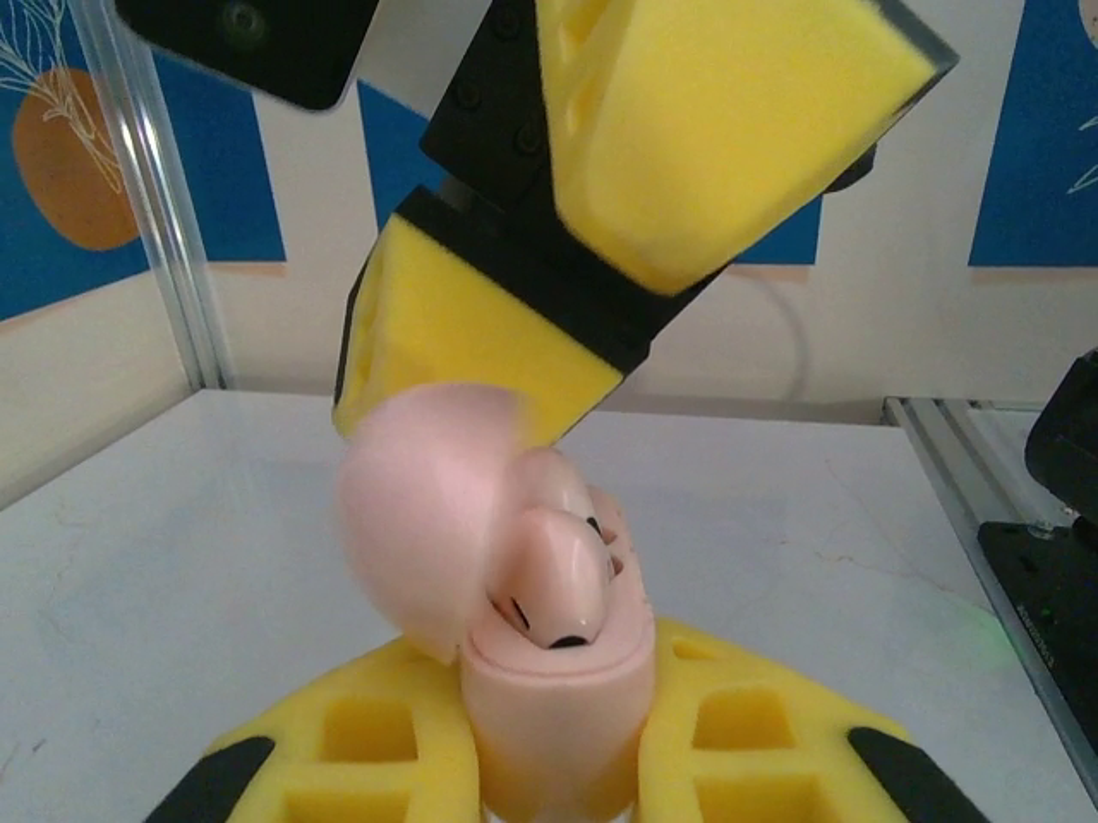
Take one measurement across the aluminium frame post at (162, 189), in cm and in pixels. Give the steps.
Actual size ≈ 5.6 cm
Endpoints: (131, 200), (186, 182)
Size in the image = sqrt((186 - 131)^2 + (200 - 182)^2) = 58 px
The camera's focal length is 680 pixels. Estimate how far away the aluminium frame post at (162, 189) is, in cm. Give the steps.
Depth = focal length * actual size / size in the image = 680 * 5.6 / 58 = 65.7 cm
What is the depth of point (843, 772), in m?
0.057
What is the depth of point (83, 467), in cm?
58.3
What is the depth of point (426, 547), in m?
0.062
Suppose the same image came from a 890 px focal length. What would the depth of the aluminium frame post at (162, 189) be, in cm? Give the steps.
Depth = focal length * actual size / size in the image = 890 * 5.6 / 58 = 85.9 cm
